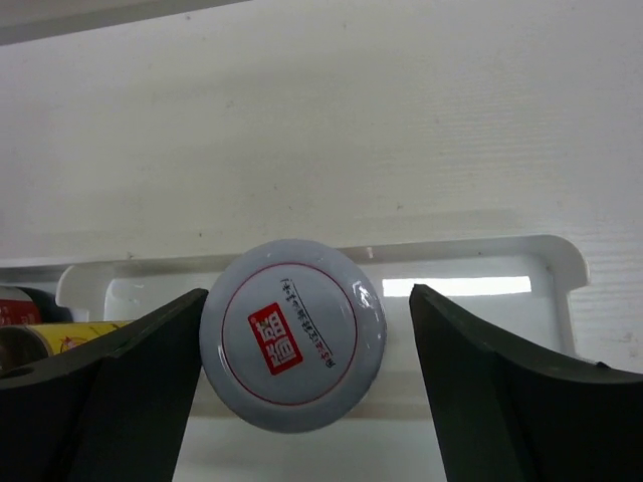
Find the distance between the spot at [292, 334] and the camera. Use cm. 12.3 cm.
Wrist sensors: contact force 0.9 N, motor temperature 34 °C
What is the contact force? 0.9 N
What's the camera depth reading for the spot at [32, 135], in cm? 28.8 cm.
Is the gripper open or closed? It's open.
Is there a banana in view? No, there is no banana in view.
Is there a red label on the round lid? Yes, there is.
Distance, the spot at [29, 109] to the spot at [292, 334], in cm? 30.1 cm.
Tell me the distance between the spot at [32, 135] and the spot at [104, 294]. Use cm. 14.4 cm.
